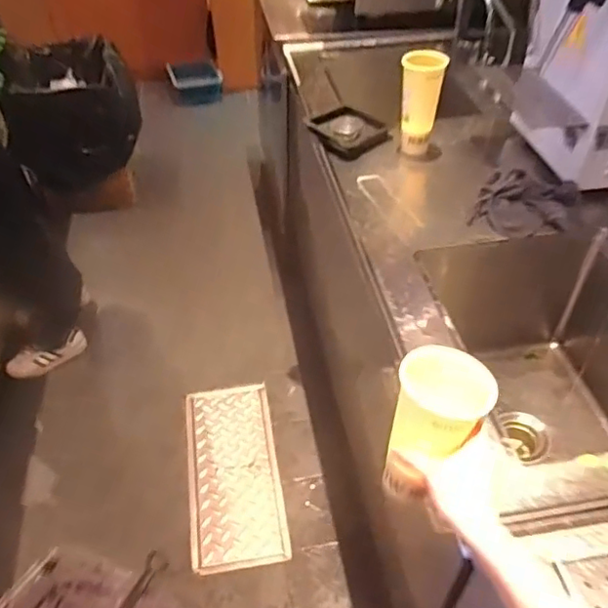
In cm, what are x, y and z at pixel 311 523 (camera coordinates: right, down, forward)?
(2.0, 57.1, 144.5)

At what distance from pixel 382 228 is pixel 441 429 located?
1.942 feet

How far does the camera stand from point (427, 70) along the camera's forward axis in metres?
1.122

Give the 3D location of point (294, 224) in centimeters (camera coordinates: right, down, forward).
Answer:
(-3.5, -28.3, 211.3)

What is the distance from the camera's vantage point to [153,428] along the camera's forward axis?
5.894 ft

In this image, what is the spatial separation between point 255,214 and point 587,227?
1.603m

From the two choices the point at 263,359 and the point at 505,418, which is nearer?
the point at 505,418

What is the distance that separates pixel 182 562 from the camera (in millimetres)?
1389

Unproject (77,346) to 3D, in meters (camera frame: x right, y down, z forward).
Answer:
(-0.738, 0.143, 1.869)

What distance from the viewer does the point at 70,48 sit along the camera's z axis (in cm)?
233.4

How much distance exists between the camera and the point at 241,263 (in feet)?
7.462

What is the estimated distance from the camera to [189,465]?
1599 mm

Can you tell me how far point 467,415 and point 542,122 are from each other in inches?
31.06

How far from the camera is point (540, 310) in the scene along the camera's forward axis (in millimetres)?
1199

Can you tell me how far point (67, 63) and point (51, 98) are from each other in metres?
0.213

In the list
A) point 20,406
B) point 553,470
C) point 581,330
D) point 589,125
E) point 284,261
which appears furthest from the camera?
point 284,261

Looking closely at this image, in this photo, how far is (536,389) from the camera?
3.777ft

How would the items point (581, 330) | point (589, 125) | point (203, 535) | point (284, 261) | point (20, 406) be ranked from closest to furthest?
point (589, 125) < point (581, 330) < point (203, 535) < point (20, 406) < point (284, 261)

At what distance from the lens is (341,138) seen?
1278 millimetres

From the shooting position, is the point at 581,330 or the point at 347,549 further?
the point at 347,549

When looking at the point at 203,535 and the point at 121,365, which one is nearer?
the point at 203,535

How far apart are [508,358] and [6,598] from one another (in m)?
1.024

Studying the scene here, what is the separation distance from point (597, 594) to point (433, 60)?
0.932 meters
